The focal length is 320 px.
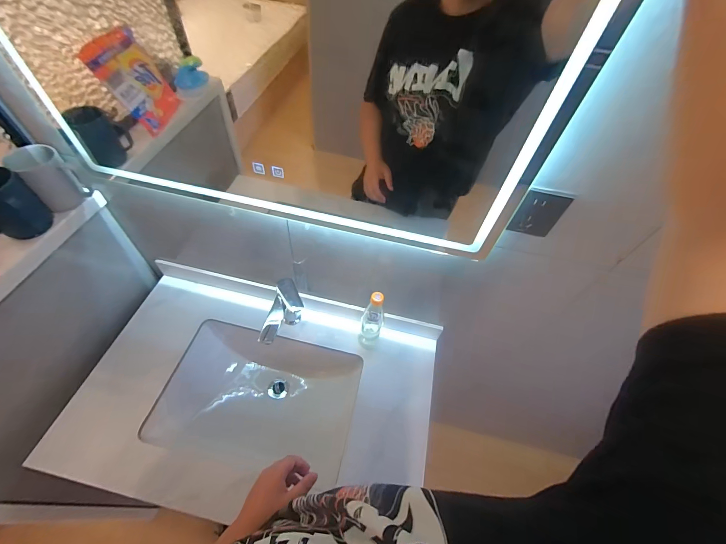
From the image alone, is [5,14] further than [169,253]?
No

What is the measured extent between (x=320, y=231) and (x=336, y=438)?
1.498 feet

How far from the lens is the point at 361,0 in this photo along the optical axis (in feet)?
6.01

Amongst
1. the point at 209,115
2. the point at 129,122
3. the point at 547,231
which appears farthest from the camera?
the point at 209,115

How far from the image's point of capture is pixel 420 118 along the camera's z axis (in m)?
0.81

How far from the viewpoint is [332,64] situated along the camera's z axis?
205.2 cm

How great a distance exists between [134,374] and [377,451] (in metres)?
0.57

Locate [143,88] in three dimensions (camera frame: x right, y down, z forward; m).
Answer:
(-0.541, -0.454, 0.795)

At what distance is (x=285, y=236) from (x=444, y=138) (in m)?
0.46

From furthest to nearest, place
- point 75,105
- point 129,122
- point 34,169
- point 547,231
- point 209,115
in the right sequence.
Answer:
point 209,115 → point 129,122 → point 75,105 → point 34,169 → point 547,231

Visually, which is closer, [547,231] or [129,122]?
[547,231]

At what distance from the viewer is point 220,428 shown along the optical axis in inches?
27.12

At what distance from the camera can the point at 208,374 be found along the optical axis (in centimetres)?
80.7

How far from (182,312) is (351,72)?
193.0 centimetres

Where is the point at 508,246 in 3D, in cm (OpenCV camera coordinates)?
(26.3, -4.7, 58.1)

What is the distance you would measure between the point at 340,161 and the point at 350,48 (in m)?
0.73

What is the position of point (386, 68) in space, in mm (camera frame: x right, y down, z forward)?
(65, -557, 880)

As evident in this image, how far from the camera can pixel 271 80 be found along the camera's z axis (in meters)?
2.32

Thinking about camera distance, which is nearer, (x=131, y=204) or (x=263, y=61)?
(x=131, y=204)

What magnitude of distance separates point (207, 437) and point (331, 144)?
7.073ft

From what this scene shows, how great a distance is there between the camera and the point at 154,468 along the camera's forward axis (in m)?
0.66

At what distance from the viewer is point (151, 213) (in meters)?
0.78

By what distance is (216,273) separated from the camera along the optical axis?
93.8 centimetres
